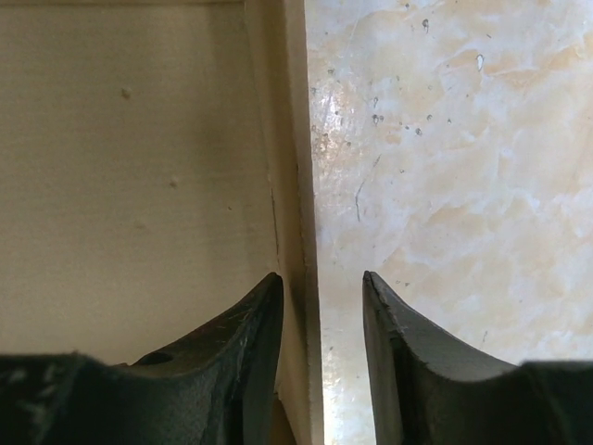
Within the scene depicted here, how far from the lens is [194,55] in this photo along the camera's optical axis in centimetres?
15.0

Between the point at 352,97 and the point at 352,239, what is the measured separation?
0.207 ft

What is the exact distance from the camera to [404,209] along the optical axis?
0.184 meters

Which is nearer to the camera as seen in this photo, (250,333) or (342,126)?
(250,333)

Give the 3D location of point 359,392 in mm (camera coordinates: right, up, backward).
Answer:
(35, -94, -218)

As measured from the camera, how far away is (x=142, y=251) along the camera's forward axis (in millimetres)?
172

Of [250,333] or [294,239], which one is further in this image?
[294,239]

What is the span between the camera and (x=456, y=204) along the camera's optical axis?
0.616 ft

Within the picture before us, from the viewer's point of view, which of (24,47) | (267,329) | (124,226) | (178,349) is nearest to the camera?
(178,349)

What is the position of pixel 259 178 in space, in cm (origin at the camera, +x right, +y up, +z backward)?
(-1.5, 1.8, -17.1)

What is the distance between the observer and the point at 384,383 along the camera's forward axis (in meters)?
0.090

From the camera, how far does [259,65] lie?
0.505 feet

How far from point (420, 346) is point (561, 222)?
0.567 feet

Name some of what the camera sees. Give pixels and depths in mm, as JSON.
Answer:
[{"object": "marbled tabletop", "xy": [515, 167], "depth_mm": 186}]

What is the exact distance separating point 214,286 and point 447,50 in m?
0.142

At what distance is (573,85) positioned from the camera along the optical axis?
0.580ft

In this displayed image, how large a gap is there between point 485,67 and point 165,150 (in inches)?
5.46

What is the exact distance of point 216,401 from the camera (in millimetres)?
60
